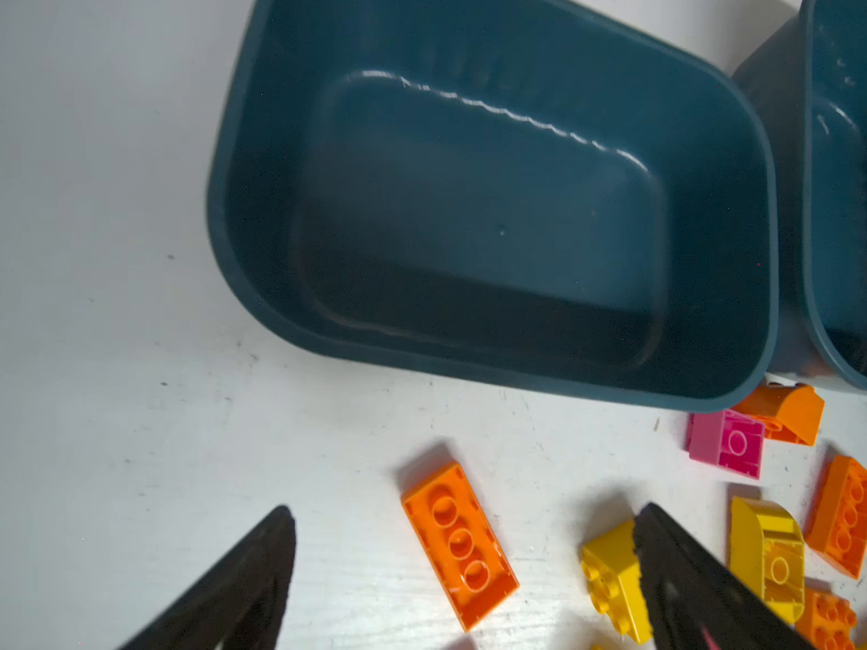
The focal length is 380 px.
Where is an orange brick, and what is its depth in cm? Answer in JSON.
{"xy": [441, 507], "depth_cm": 18.0}
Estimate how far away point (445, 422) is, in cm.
19.6
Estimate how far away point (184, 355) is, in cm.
16.8
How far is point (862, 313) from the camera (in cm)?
28.0
